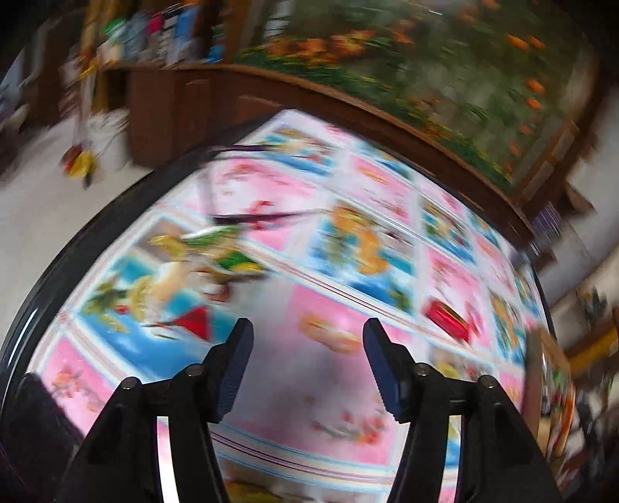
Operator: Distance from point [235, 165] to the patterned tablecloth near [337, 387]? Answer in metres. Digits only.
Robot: 0.271
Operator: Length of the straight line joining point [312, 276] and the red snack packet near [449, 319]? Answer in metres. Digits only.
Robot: 0.169
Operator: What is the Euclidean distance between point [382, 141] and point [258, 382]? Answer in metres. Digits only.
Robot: 1.160
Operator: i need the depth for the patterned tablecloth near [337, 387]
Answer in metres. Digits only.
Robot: 0.158
